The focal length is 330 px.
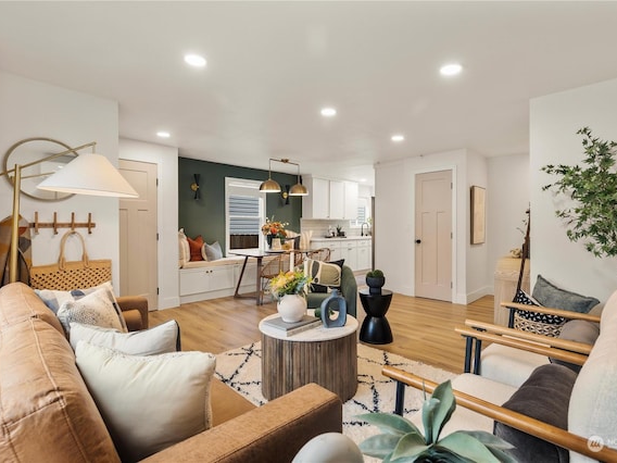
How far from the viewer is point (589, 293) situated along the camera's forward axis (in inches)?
107

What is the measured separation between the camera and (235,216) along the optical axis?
6.49 m

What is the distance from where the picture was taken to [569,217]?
9.18 feet

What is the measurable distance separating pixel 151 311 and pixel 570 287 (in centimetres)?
496

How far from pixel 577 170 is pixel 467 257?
2.76 metres

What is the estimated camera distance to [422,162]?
547 cm

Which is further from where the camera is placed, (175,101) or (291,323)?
(175,101)

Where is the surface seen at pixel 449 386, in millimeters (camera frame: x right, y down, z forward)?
(289, 318, 664)

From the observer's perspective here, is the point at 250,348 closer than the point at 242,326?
Yes

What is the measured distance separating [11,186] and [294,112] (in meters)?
2.50

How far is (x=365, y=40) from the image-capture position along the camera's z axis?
2084mm

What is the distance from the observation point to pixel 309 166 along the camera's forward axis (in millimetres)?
6582

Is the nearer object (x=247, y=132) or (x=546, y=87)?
(x=546, y=87)

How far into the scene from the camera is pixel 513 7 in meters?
1.74

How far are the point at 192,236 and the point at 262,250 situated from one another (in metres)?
1.26

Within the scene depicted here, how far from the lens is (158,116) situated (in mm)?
3607

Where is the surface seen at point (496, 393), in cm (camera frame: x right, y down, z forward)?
(88, 76, 151)

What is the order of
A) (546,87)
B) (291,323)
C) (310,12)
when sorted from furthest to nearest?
1. (546,87)
2. (291,323)
3. (310,12)

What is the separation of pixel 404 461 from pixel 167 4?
2208 millimetres

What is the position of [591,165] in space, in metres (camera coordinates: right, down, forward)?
(2.40, -0.56, 2.70)

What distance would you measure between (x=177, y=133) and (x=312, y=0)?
3.02 m

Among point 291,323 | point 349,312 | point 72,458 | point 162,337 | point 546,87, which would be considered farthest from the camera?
point 349,312

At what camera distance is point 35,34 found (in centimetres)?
212
